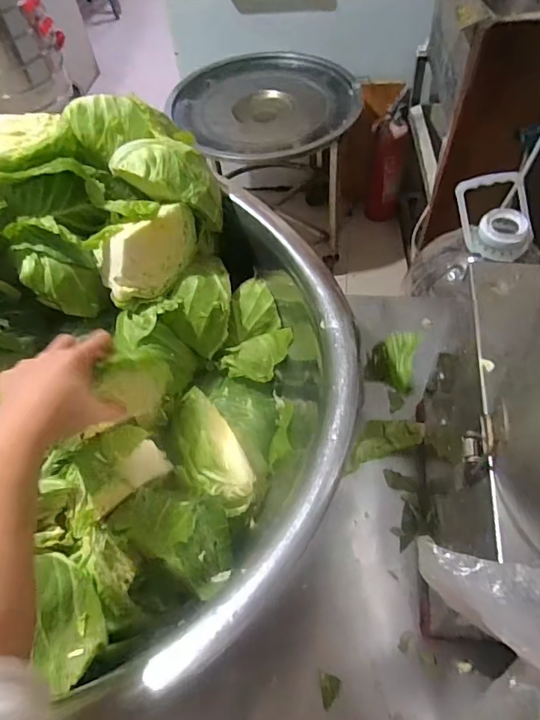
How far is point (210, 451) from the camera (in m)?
0.539
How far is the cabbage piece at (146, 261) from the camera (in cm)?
61.3
